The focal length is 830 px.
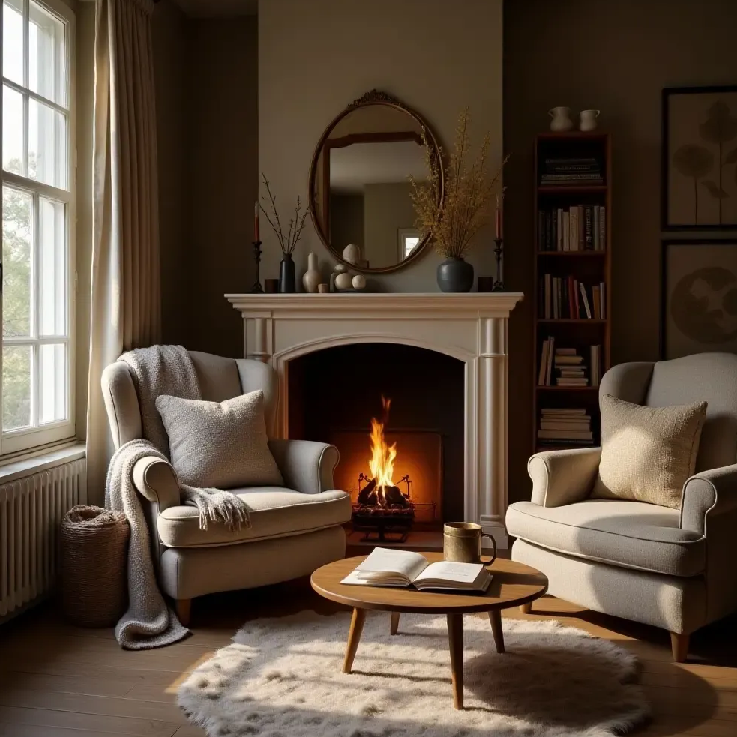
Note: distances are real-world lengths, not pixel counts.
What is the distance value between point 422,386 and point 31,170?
7.57ft

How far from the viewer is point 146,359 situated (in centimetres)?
374

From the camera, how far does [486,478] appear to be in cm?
425

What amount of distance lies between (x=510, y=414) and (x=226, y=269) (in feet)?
6.14

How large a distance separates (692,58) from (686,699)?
3.44m

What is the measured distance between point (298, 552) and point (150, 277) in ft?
5.47

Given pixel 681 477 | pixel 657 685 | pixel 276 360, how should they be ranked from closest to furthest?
pixel 657 685
pixel 681 477
pixel 276 360

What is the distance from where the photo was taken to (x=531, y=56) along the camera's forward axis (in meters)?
4.65

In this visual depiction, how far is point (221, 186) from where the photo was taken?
16.2 ft

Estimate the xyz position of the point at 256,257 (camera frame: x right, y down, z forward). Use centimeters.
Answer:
(-59, -59, 444)

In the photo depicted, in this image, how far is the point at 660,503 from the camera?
328 cm

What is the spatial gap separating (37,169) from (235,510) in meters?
1.72

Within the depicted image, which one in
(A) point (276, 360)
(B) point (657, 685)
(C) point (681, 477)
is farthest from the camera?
(A) point (276, 360)

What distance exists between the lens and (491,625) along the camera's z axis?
9.69 feet

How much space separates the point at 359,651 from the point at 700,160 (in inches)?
128

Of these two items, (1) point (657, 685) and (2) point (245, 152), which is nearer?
(1) point (657, 685)

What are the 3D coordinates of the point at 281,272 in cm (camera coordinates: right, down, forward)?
(-46, -51, 441)

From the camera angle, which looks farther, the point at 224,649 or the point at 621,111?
the point at 621,111

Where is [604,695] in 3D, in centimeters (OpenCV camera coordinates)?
(71, 99, 253)

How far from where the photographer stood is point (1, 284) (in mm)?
3206

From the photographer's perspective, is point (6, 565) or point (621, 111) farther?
point (621, 111)

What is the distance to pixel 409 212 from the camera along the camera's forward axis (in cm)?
448

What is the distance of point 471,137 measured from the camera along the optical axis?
4354 millimetres
